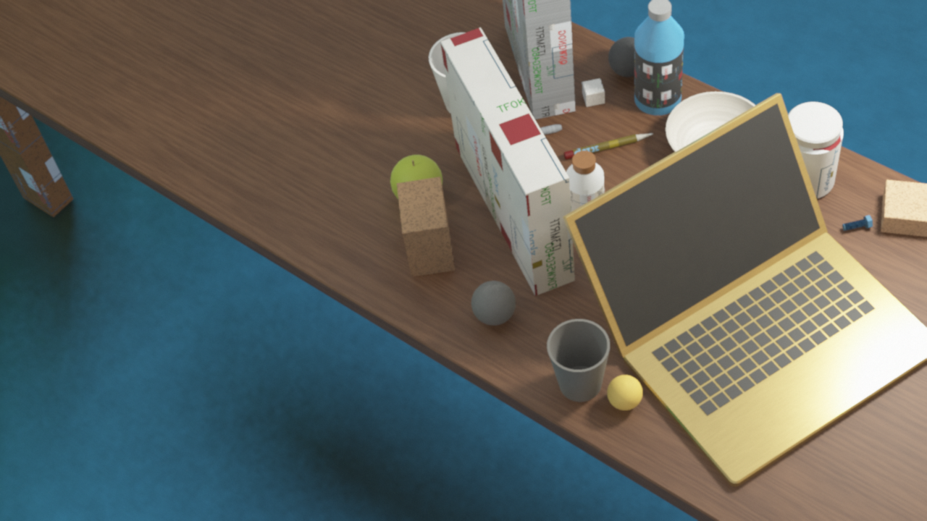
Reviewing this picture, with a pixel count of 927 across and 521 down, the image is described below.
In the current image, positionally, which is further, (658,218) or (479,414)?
(479,414)

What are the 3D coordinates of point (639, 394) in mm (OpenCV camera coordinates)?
(213, 162, 1759)

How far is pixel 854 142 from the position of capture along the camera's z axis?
2.927 m

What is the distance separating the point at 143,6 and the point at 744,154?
1005 millimetres

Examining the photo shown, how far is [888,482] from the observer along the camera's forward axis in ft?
5.560

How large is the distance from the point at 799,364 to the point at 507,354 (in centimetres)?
36.0

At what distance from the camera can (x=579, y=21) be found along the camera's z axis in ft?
10.487

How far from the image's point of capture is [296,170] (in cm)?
205.7

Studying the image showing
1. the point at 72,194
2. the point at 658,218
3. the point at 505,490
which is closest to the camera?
the point at 658,218

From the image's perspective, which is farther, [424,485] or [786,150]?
[424,485]

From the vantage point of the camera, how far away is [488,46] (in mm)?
1867

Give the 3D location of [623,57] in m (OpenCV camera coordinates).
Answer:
(0.225, -0.287, 2.060)

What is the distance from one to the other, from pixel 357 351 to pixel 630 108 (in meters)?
0.894

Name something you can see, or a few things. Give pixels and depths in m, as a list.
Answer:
- bottle (584, 179): 1.889 m
- block (593, 92): 2.056 m

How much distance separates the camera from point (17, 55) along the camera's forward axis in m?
2.246

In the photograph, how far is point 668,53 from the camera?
1.956 m

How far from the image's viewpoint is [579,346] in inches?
70.59

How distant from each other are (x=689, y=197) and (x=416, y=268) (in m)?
0.370
